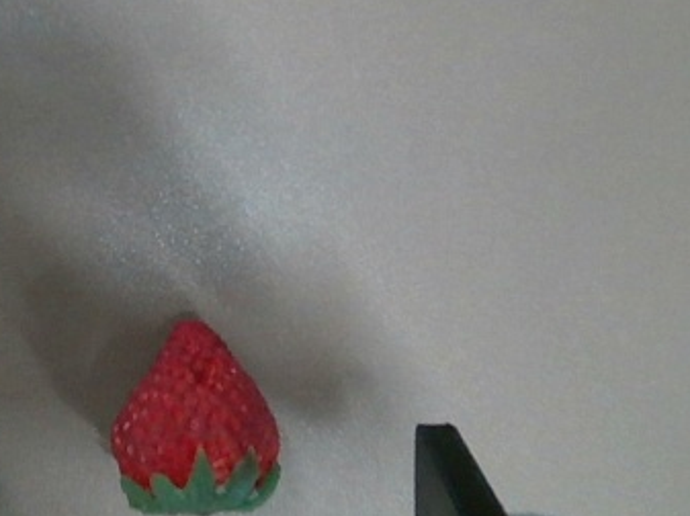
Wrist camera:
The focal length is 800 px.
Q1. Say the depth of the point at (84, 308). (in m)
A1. approximately 0.153 meters

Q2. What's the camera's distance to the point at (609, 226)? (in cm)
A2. approximately 19.5 centimeters

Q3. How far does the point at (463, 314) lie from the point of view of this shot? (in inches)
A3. approximately 7.2 inches

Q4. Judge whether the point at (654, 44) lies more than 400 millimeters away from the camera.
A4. no

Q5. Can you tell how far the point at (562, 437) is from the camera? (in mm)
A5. approximately 198 millimeters

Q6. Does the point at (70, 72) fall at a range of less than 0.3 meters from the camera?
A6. yes

